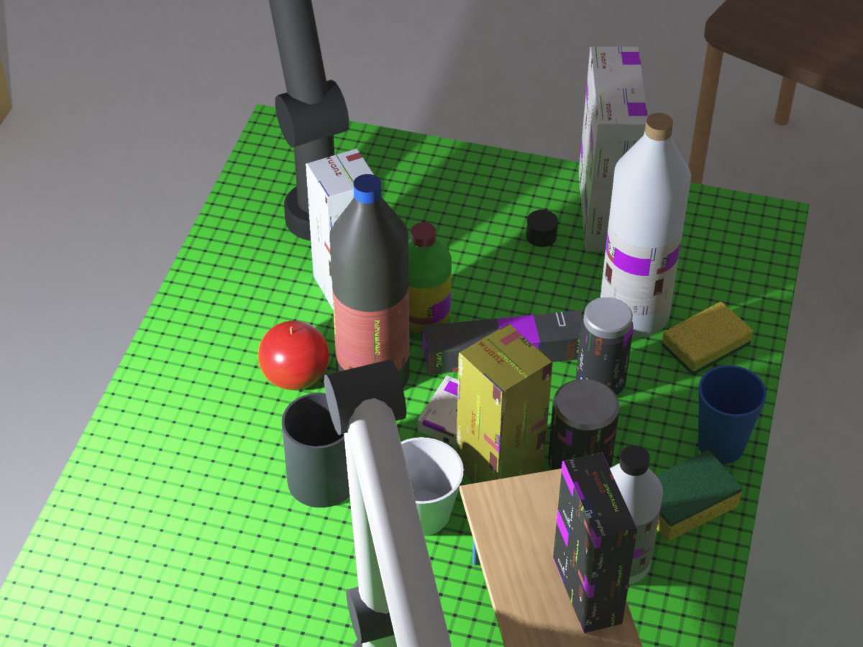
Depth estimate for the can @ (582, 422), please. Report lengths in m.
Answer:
1.86 meters
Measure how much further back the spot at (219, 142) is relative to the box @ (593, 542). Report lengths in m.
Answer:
1.69 meters
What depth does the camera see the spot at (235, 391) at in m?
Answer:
2.03 meters
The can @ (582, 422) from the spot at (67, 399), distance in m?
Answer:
1.23 meters
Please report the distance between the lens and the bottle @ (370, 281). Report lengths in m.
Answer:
1.87 meters
